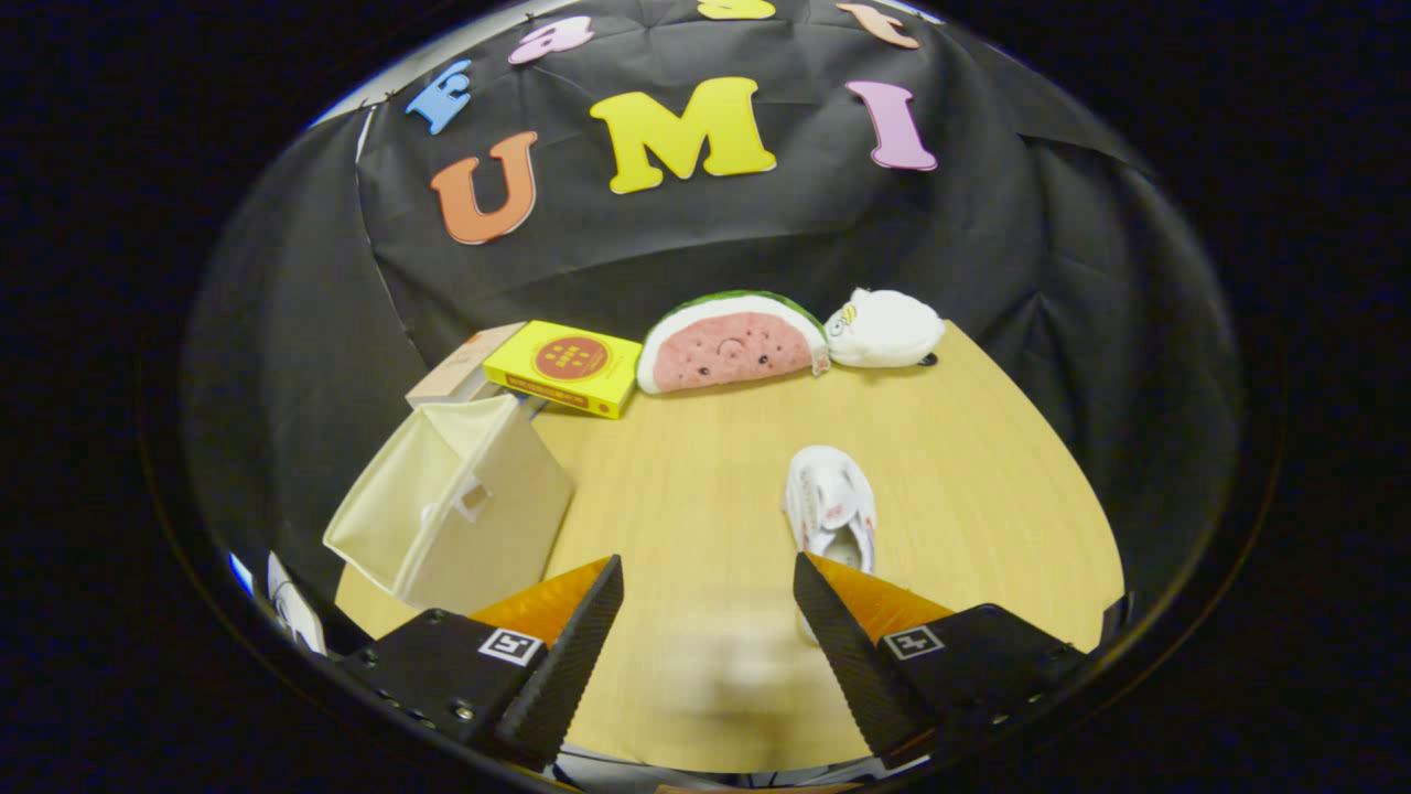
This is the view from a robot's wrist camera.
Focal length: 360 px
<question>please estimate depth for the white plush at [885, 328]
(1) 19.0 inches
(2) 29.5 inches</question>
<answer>(1) 19.0 inches</answer>
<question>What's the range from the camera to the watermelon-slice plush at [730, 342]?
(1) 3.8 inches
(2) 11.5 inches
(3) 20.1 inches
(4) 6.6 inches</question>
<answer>(3) 20.1 inches</answer>
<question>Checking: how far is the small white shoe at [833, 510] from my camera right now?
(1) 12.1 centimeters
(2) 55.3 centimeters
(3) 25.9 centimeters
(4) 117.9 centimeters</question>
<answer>(3) 25.9 centimeters</answer>
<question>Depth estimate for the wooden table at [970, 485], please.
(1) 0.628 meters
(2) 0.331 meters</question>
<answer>(2) 0.331 meters</answer>
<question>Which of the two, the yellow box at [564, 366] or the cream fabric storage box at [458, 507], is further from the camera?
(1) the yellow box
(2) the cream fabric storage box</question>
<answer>(1) the yellow box</answer>
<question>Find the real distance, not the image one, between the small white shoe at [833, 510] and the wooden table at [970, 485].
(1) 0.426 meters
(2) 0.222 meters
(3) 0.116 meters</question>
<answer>(2) 0.222 meters</answer>
